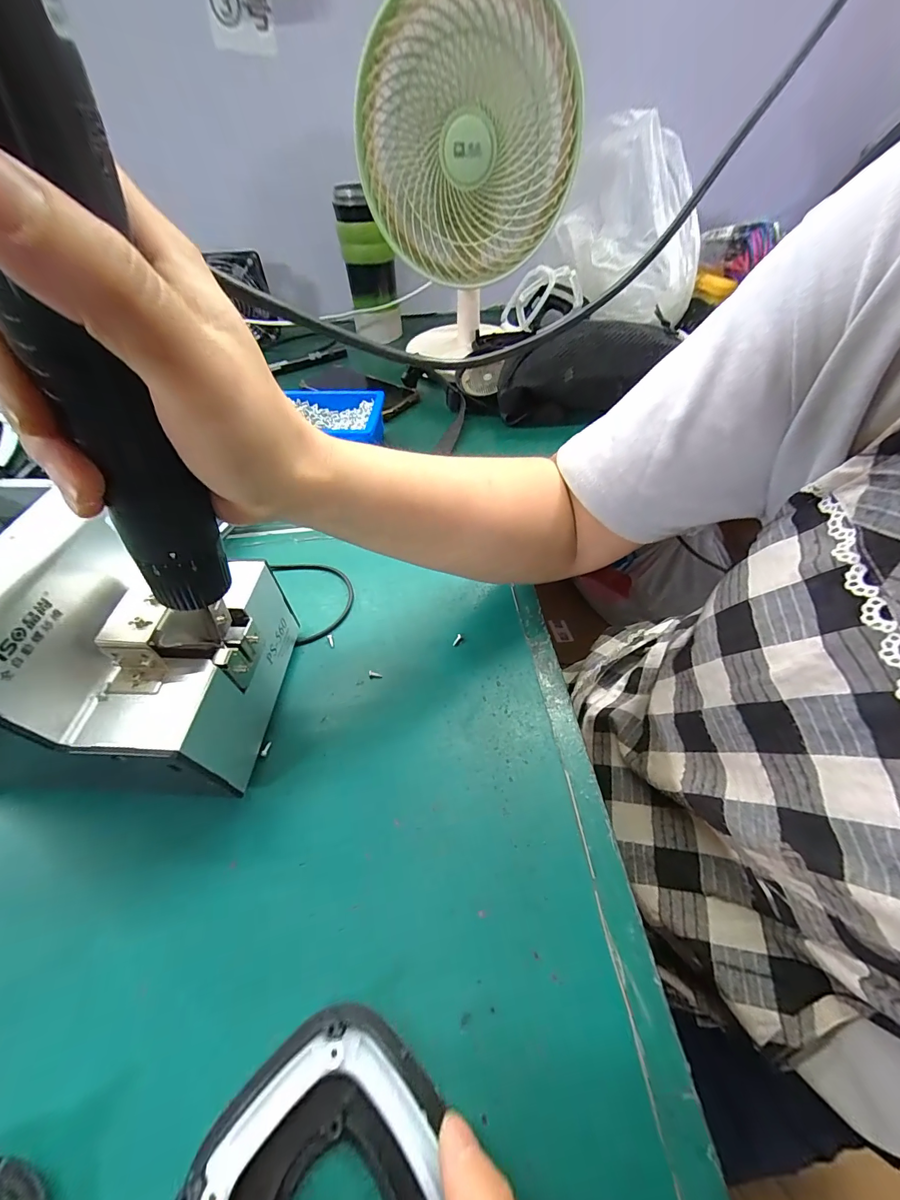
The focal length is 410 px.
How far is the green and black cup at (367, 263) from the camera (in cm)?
65.4
